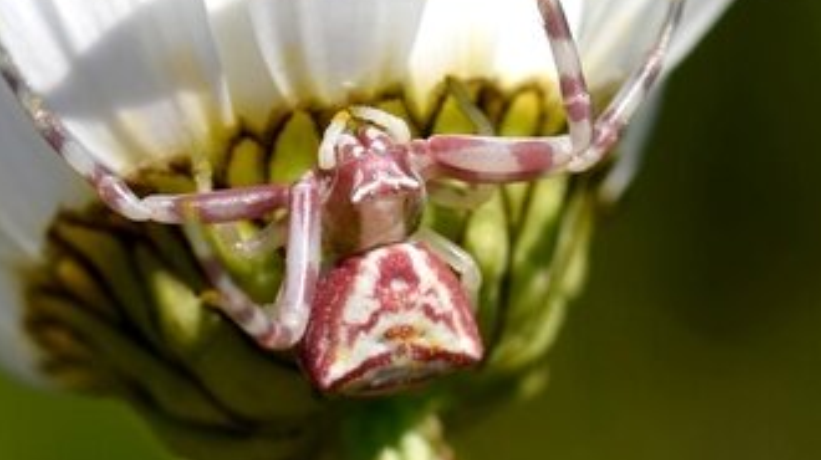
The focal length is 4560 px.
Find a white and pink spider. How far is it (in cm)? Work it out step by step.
Location: (381, 212)
Edge pixels: (212, 282), (660, 73)
Apparent size = √((660 − 212)² + (282 − 73)²) = 494 px
Actual size ≈ 1.2 cm
Depth = focal length × actual size / apparent size = 4560 × 1.2 / 494 = 11.1 cm
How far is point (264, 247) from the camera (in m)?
0.110
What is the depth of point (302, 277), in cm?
10.7
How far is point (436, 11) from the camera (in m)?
0.112
